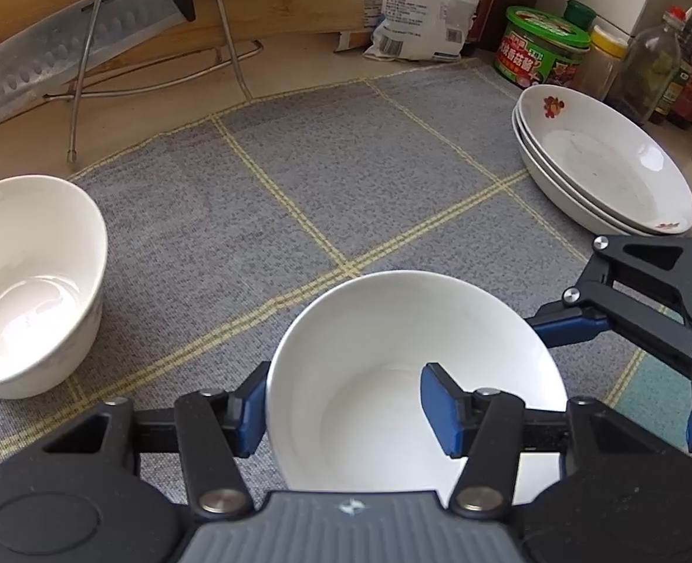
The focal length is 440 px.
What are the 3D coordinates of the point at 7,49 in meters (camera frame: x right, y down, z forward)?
(-0.213, -0.142, 0.182)

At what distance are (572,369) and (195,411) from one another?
20.9 cm

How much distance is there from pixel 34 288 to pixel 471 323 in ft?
0.697

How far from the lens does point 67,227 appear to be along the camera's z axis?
0.588 ft

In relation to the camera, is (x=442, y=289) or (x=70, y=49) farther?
(x=70, y=49)

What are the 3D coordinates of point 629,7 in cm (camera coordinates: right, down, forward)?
(35.3, -33.7, 38.0)

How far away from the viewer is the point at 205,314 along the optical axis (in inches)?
8.19

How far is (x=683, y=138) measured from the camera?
493mm

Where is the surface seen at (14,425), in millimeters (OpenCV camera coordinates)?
(-154, 68, 152)

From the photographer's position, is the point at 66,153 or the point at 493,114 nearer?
the point at 66,153

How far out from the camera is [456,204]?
0.287 m

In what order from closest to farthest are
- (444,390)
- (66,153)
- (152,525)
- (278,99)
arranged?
(152,525) < (444,390) < (66,153) < (278,99)

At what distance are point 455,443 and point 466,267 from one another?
166 millimetres

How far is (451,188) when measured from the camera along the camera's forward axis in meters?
0.297

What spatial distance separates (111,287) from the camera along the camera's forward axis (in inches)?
8.14

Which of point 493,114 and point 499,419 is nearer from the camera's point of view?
point 499,419

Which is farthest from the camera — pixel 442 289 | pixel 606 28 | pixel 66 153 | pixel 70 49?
pixel 606 28

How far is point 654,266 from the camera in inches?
5.43

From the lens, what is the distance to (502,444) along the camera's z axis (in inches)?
3.05

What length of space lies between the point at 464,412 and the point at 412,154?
0.244 metres

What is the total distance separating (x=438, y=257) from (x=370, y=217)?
0.158 feet

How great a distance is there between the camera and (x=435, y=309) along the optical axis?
0.567 ft
